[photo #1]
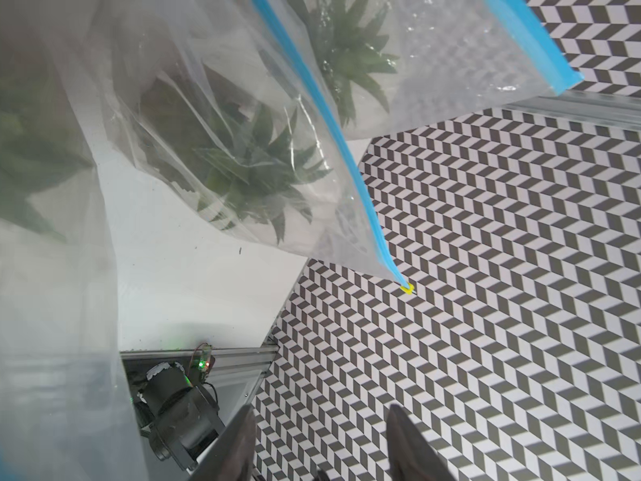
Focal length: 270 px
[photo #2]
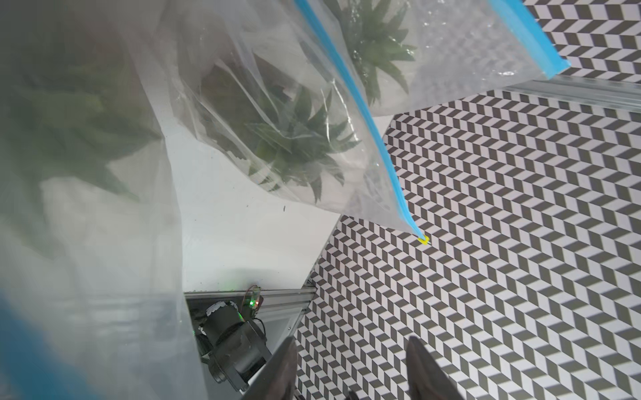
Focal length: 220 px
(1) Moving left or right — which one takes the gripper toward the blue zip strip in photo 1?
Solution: right
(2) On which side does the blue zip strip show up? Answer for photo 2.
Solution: right
